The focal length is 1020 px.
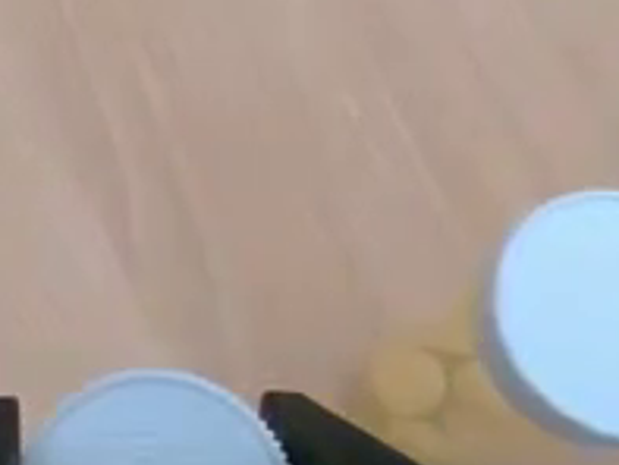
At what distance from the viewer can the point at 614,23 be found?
0.199 meters

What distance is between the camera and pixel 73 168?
17.0 centimetres

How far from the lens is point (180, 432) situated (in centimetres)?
9.3

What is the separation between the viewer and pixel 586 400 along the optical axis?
0.110 meters

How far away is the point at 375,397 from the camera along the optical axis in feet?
0.547

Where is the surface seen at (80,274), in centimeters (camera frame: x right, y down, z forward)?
(-3.8, 0.7, 16.4)

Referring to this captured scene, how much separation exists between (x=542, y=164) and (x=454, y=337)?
0.040 m

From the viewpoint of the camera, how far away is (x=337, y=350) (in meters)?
0.170

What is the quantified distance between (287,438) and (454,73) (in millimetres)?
107

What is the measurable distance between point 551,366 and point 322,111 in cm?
8.3

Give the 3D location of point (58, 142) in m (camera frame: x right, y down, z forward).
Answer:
(-0.043, -0.015, 0.170)

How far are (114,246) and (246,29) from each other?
0.152 ft

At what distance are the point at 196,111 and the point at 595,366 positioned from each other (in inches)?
3.46

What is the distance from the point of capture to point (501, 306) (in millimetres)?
112

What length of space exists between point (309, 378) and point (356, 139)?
0.139ft

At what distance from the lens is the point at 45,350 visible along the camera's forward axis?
0.159 meters

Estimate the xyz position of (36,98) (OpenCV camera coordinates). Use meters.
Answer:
(-0.047, -0.023, 0.172)

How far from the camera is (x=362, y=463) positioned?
9.0cm
